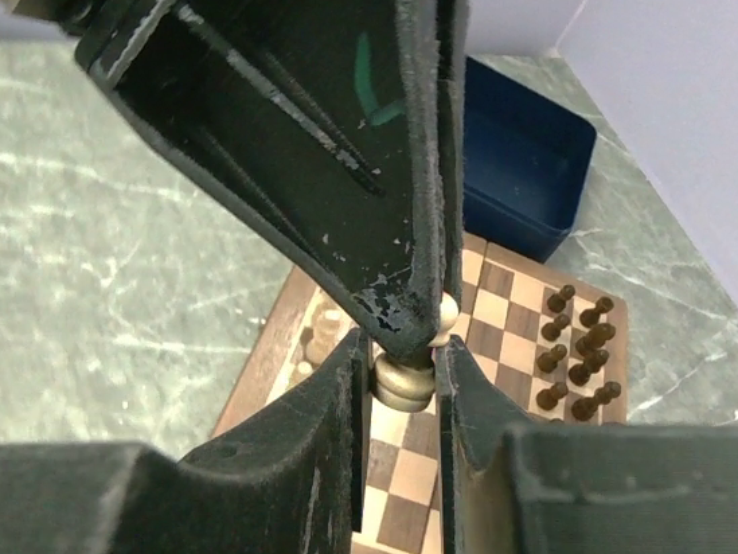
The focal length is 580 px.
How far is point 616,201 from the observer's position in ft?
2.072

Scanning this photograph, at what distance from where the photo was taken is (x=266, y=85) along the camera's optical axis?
0.117 m

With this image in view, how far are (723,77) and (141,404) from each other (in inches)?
24.61

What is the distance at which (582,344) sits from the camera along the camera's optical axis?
18.19 inches

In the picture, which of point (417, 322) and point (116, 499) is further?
point (417, 322)

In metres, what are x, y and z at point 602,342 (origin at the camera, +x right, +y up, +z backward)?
(0.189, -0.053, -0.453)

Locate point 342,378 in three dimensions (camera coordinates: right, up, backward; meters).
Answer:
(-0.005, -0.019, -0.108)

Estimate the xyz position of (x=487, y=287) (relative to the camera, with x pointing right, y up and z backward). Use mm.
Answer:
(100, -8, -482)

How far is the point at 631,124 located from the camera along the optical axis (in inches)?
27.22

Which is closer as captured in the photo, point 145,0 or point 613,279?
point 145,0

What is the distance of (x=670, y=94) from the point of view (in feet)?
2.091

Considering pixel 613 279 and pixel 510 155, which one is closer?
pixel 613 279

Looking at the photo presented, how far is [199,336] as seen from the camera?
42.6 cm

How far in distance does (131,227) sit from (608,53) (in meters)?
0.599

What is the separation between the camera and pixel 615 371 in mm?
466

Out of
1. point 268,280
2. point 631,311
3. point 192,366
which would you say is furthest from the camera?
point 631,311

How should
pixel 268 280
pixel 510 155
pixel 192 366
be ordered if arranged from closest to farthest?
pixel 192 366
pixel 268 280
pixel 510 155

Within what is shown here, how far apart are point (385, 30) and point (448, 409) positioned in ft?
0.228

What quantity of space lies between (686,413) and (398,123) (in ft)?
1.625

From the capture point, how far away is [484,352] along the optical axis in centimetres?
44.5

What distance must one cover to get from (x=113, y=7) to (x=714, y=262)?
663mm

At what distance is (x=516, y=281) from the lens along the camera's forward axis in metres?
0.493

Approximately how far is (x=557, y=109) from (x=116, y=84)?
22.40 inches
